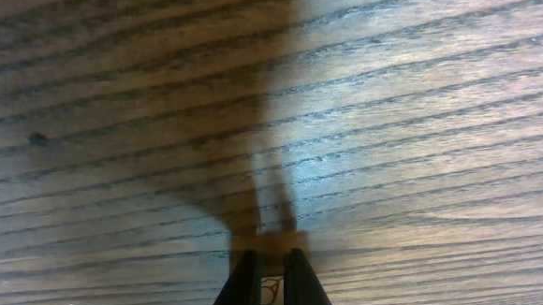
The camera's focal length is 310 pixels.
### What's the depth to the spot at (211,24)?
I'd estimate 6.3 cm.

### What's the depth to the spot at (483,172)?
I'd estimate 9.3 cm.

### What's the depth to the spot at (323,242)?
I'd estimate 10.2 cm.

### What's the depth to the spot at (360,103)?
I'd estimate 7.6 cm.

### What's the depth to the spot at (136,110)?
I'd estimate 7.1 cm.

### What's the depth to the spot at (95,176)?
I'd estimate 7.9 cm.

